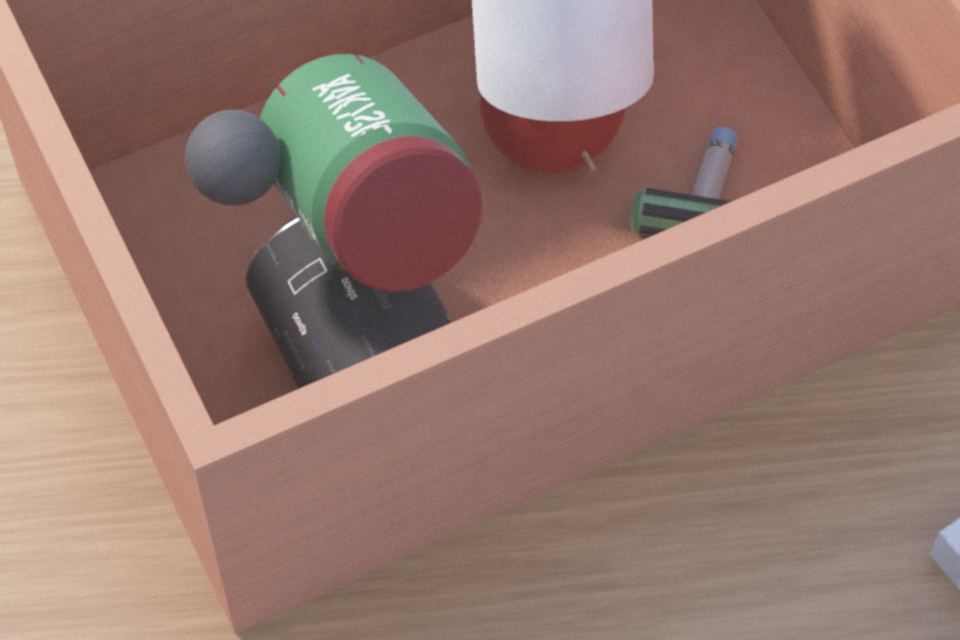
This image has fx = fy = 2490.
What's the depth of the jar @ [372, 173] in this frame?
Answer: Close to 990mm.
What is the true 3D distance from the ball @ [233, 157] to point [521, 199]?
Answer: My estimate is 206mm.
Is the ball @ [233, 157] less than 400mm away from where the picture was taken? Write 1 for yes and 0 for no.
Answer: 0
